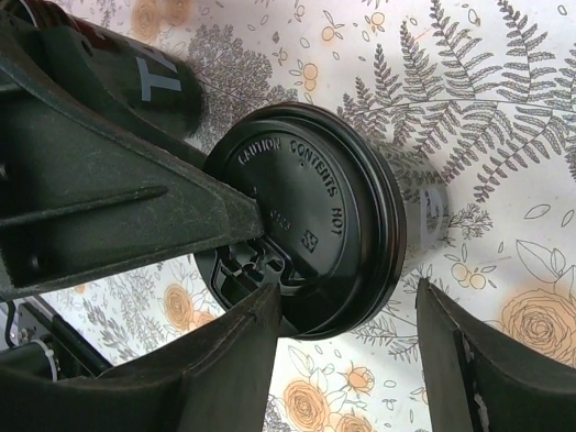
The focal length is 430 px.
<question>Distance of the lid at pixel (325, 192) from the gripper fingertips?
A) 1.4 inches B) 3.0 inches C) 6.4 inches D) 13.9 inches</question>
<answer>A)</answer>
